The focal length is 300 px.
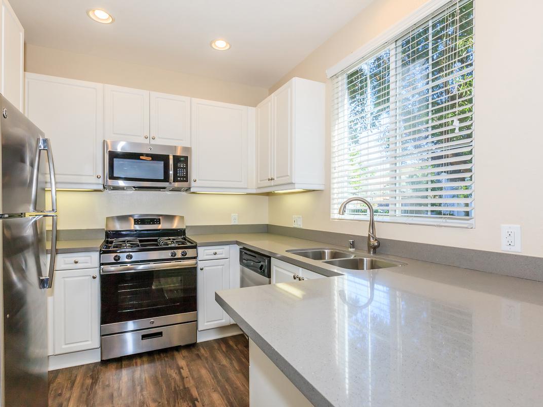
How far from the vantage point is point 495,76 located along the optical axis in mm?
1382

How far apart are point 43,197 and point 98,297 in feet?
3.11

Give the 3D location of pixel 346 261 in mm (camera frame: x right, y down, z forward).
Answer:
(498, 386, 1990)

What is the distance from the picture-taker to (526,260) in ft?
4.14

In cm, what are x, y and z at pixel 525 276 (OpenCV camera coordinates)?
(106, 30, 126)

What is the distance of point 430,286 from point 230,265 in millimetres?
1836

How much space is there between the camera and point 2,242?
3.61 feet

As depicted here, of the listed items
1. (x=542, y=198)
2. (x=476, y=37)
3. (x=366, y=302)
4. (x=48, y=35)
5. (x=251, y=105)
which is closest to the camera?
(x=366, y=302)

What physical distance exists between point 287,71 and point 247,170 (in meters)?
1.11

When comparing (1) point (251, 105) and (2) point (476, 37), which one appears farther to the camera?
(1) point (251, 105)

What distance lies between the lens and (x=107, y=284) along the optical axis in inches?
86.3

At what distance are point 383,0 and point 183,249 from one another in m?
2.31

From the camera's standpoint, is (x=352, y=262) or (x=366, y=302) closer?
(x=366, y=302)

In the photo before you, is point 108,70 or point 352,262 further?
point 108,70

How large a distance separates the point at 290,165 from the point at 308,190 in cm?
31

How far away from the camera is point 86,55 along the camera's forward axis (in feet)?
9.00

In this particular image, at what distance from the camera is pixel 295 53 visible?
274 centimetres

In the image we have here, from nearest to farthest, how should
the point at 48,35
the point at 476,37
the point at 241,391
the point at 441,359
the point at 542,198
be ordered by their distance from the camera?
the point at 441,359 → the point at 542,198 → the point at 476,37 → the point at 241,391 → the point at 48,35

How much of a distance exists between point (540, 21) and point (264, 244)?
1995mm

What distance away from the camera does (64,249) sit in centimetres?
212

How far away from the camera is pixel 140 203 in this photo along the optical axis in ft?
9.45

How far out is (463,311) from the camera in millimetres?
908

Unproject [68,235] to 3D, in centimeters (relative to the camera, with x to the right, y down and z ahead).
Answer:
(-178, 28, 261)
